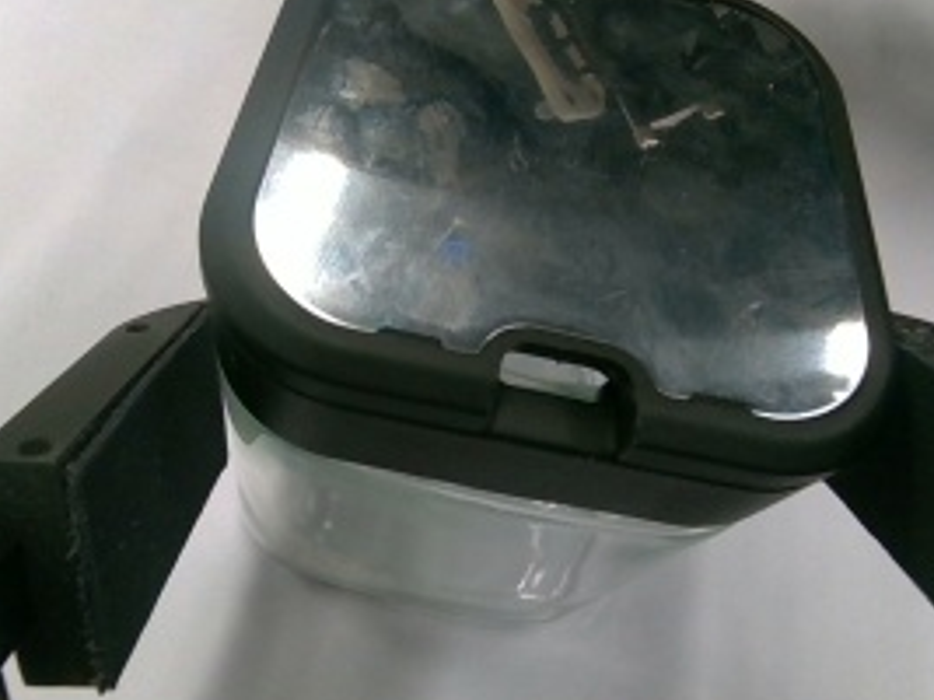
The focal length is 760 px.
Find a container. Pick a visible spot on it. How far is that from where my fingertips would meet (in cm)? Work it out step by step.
Where the fingertips would meet: at (512, 346), depth ≈ 11.2 cm
Container: at (540, 253), depth ≈ 8.1 cm
Ahead = object depth − fingertip depth = 8.1 − 11.2 = -3.1 cm
Right of the fingertips ≈ 0.0 cm
Down from the fingertips ≈ -1.0 cm
Distance = √(ahead² + right² + down²) = √((-3.1)² + 0.0² + (-1.0)²) = 3.3 cm
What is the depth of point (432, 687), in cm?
13.4
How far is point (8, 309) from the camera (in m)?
0.157
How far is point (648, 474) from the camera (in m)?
0.077
